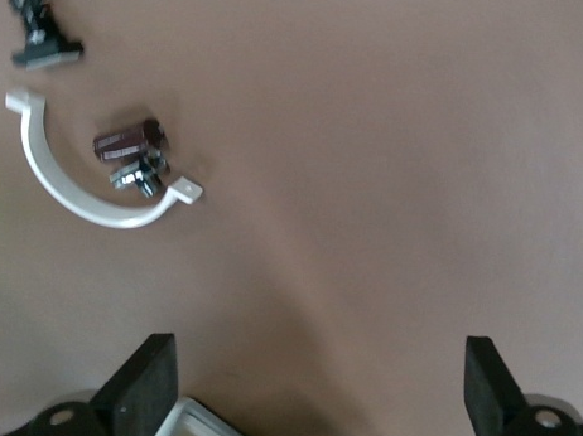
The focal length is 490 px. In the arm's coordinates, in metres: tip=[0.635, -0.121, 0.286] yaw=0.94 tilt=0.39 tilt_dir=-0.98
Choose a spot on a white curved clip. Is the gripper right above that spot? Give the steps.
White curved clip: pixel (23, 102)
Going straight down, the gripper lands at: (384, 103)
Error right in the picture ≈ -0.339 m
Error up in the picture ≈ -0.001 m
Picture right, in the arm's axes = (cos(yaw), sin(yaw)) = (cos(0.94), sin(0.94)) = (0.590, 0.808)
Picture up, in the arm's axes = (-sin(yaw), cos(yaw)) = (-0.808, 0.590)
Move = error right * picture right + error up * picture up = -0.339 * (0.590, 0.808) + (-0.001) * (-0.808, 0.590) = (-0.199, -0.275) m
Target = tip + move = (0.635, -0.121) + (-0.199, -0.275) = (0.436, -0.396) m
Length of the move = sqrt((-0.199)^2 + (-0.275)^2) = 0.339 m
Lined up (within 0.02 m)? 0.339 >= 0.02, so no
